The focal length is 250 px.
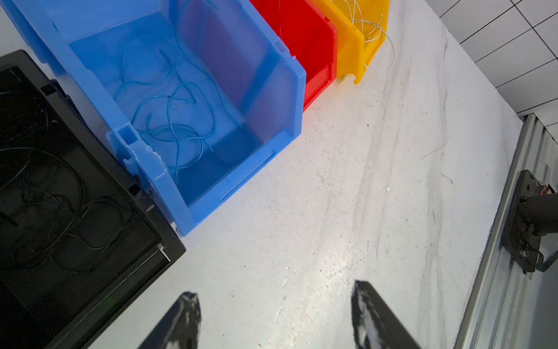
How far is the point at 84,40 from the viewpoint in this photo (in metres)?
0.241

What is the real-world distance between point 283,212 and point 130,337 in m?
0.179

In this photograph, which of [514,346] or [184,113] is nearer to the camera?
[184,113]

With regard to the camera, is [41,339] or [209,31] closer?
[41,339]

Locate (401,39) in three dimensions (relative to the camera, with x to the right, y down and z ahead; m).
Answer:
(0.237, -0.248, 0.494)

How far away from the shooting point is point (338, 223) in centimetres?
32.7

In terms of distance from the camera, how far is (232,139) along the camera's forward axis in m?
0.287

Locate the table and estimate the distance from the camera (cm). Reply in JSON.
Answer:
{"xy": [336, 204], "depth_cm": 33.2}

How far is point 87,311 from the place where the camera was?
0.165 metres

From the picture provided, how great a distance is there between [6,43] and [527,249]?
2.518ft

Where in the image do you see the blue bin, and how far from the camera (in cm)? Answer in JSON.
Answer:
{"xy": [289, 88], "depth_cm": 22.4}

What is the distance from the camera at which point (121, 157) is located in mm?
159

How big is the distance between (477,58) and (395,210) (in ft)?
1.708

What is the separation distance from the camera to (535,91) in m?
0.609

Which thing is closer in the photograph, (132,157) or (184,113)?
(132,157)

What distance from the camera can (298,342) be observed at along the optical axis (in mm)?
270

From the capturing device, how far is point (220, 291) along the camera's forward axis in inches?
9.76

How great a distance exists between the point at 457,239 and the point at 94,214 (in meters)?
0.487

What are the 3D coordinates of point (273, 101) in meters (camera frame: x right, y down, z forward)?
(-0.006, -0.069, 0.247)
